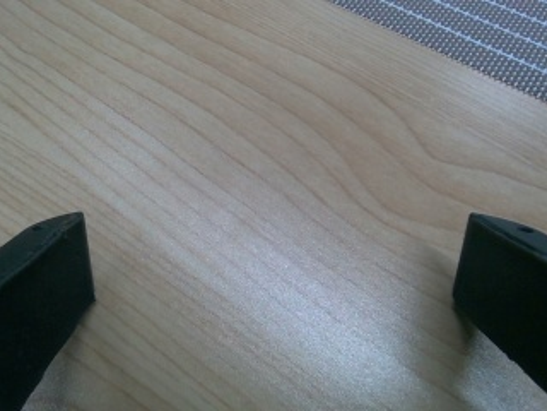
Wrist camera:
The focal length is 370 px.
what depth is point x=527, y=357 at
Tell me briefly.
Close to 7.2 centimetres.
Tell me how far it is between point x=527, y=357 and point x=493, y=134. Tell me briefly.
Around 7.7 centimetres, point to point.
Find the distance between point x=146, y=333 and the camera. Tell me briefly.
The depth is 8.9 centimetres.
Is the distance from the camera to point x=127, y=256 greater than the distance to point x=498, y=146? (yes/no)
no
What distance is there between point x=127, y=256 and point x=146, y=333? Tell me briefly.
Estimated: 2.1 centimetres.
